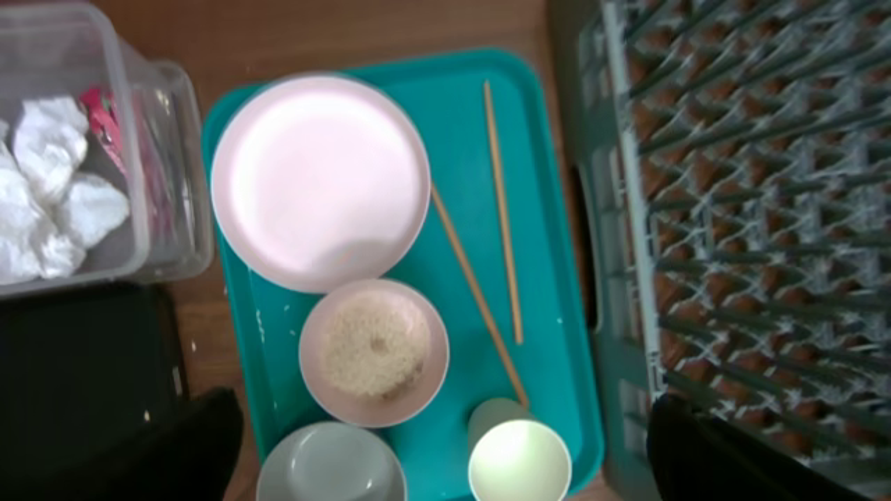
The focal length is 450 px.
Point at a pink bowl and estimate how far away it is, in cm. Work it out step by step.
Position in the image: (366, 412)
Opposite edges: (300, 354), (448, 354)
Size in pixels = 448 - 300 = 148 px
Real size ≈ 12.0 cm
Depth = focal length · real size / size in pixels = 450 · 12.0 / 148 = 36.5 cm
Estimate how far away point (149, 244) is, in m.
0.307
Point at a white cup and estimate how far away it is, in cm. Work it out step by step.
Position in the image: (521, 461)
Opposite edges: (471, 449), (567, 449)
Size in pixels = 567 - 471 = 96 px
Real size ≈ 7.3 cm
Depth = focal length · real size / size in pixels = 450 · 7.3 / 96 = 34.2 cm
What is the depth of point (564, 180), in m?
0.420
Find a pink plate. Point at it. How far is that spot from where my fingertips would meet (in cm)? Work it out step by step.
Where the fingertips would meet: pixel (442, 412), depth ≈ 9.5 cm
Pink plate: pixel (320, 178), depth ≈ 40.3 cm
Ahead = object depth - fingertip depth = 40.3 - 9.5 = 30.8 cm
Right of the fingertips ≈ -11.1 cm
Down from the fingertips ≈ -9.9 cm
Straight-line distance = √(ahead² + right² + down²) = √(30.8² + (-11.1)² + (-9.9)²) = 34.2 cm
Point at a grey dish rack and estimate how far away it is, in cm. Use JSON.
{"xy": [726, 92], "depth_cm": 41.7}
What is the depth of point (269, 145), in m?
0.398
